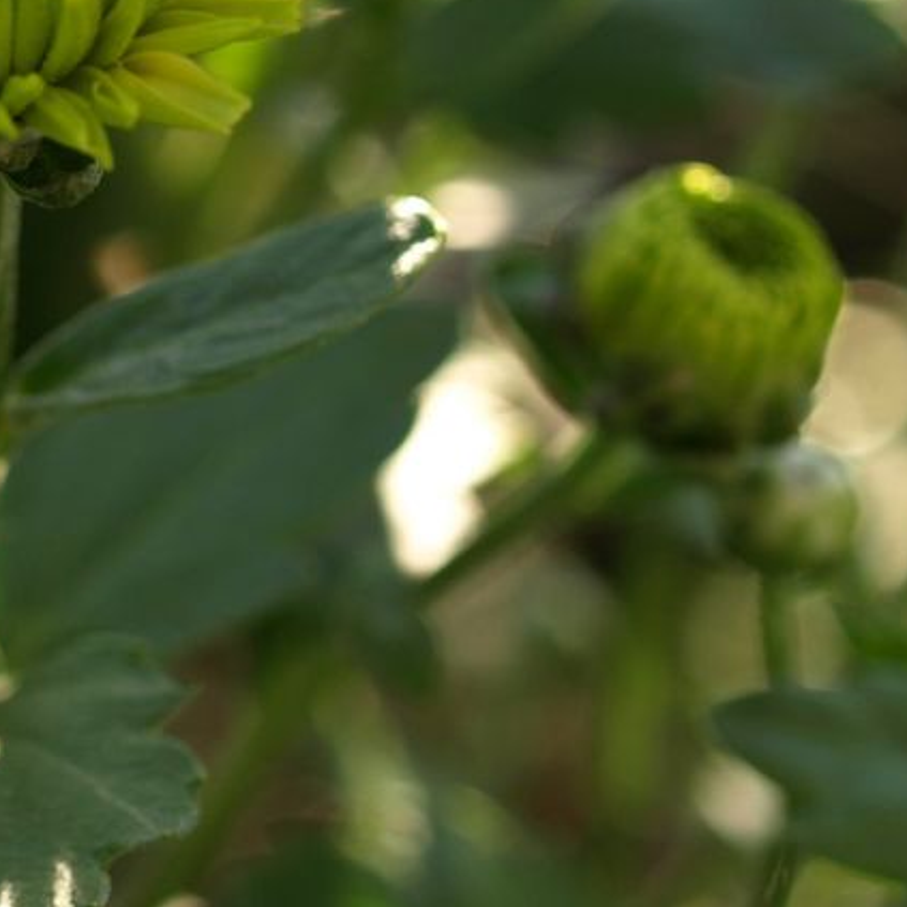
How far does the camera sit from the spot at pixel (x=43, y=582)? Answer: About 10.1 in
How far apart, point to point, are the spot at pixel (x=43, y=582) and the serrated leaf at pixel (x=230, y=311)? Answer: About 1.5 in
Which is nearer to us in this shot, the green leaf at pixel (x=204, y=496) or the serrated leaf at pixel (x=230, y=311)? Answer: The serrated leaf
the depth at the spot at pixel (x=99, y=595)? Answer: About 10.0 in
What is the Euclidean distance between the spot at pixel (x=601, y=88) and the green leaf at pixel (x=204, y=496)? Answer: About 2.2 in
